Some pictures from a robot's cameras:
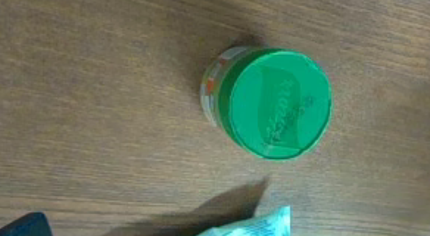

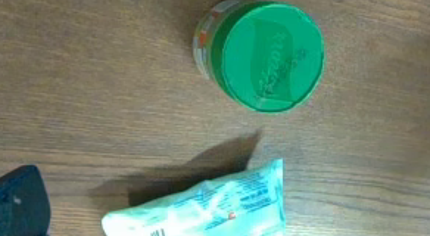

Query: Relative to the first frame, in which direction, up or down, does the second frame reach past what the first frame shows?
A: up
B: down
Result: B
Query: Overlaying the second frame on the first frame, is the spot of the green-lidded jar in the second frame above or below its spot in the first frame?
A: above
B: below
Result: A
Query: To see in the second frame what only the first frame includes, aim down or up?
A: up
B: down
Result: A
